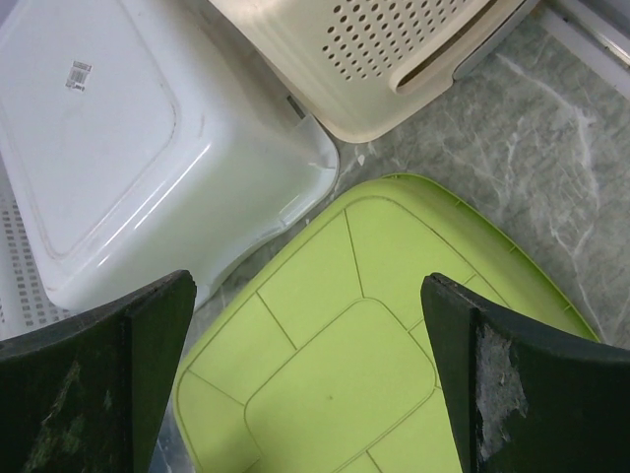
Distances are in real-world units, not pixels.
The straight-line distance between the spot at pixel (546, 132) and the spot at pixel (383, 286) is 19.5 centimetres.
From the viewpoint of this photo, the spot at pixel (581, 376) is 6.3 centimetres away.
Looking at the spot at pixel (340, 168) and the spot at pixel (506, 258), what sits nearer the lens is the spot at pixel (506, 258).
